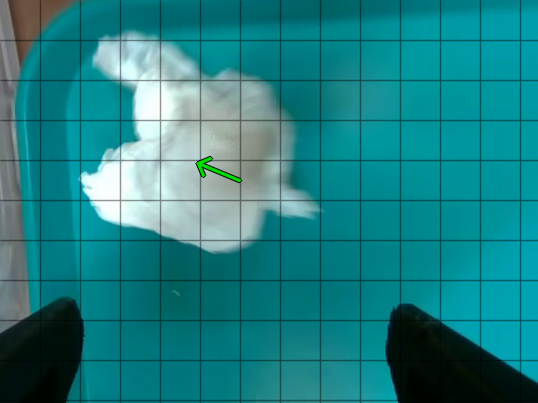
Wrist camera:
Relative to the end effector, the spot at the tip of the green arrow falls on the left.
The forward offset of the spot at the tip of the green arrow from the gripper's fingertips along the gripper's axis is 73 mm.
